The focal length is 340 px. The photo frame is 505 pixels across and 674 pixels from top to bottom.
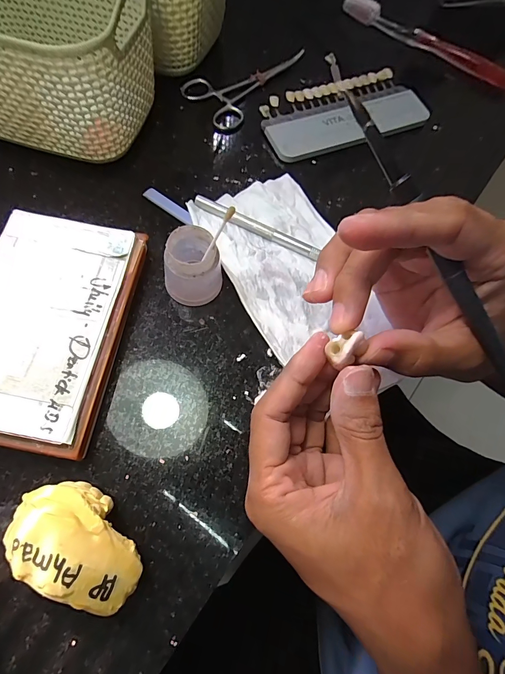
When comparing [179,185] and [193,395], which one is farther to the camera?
[179,185]

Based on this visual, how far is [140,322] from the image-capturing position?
0.23 metres

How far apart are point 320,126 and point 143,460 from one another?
0.31 m

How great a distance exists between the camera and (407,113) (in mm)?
338

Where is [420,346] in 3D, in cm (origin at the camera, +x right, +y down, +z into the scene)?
(7.1, 0.5, 15.2)

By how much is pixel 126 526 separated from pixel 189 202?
227 millimetres

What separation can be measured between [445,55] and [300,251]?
28.9 centimetres

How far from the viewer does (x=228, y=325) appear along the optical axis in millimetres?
236

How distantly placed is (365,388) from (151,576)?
148 millimetres

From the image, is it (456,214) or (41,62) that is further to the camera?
(41,62)

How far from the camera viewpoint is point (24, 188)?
0.27m

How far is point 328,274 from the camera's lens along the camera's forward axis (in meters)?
0.16

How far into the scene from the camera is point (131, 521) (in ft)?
0.57

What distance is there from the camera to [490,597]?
202mm

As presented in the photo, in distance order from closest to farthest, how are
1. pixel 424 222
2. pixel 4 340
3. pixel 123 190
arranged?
pixel 424 222
pixel 4 340
pixel 123 190

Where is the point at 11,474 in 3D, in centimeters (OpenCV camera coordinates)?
(-14.0, 8.0, 17.8)

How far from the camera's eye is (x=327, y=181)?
0.985 feet

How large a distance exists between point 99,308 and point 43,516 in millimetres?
119

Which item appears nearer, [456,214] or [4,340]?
[456,214]

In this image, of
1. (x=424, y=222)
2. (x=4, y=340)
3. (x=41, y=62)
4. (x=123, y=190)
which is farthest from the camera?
(x=123, y=190)

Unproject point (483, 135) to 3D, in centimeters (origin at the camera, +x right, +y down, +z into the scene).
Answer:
(22.2, -19.2, 37.2)

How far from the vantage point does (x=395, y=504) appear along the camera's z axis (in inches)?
4.96

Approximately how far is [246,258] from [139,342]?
0.321 feet
